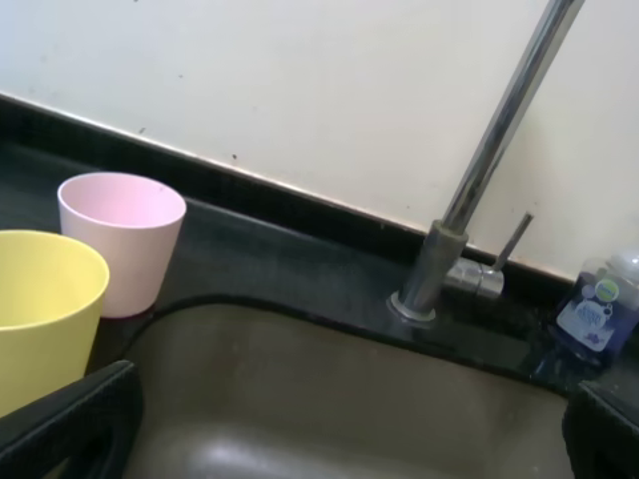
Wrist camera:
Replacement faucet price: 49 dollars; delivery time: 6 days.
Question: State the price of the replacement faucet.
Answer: 49 dollars

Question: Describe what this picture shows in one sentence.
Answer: A sink set in a dark countertop with a metal faucet, a yellow cup and a pink cup on the left, and a bottle of purple-blue liquid on the right, with dark gripper fingers at the lower edges.

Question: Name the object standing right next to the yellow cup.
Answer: the pink cup

Question: I'd like to know the distance between the soap bottle located at x=602, y=313 and the pink cup located at x=123, y=240. Measure in millimetres. Leave out the unit.
Answer: 440

Question: Determine whether the spot at x=338, y=276 or the spot at x=39, y=309 is closer to the camera.
Answer: spot at x=39, y=309

Question: Can you see whether the soap bottle located at x=602, y=313 or the pink cup located at x=123, y=240 is farther from the camera?
Answer: soap bottle

